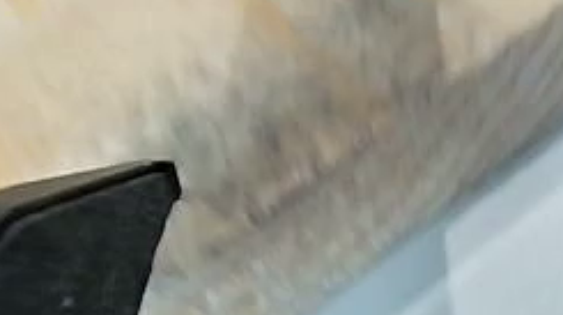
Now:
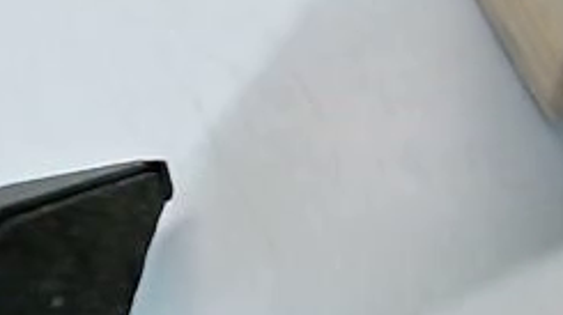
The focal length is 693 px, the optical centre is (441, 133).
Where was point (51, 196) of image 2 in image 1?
on the gripper
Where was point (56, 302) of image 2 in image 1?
on the gripper
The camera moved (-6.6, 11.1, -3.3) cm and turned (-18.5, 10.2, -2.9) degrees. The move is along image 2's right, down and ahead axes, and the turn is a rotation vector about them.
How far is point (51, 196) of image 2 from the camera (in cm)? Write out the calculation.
Same point in image 1: it moves with the camera, so can't triangulate
Depth ≈ 7.6 cm
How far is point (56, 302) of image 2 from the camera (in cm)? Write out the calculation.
Same point in image 1: it moves with the camera, so can't triangulate
Depth ≈ 7.5 cm
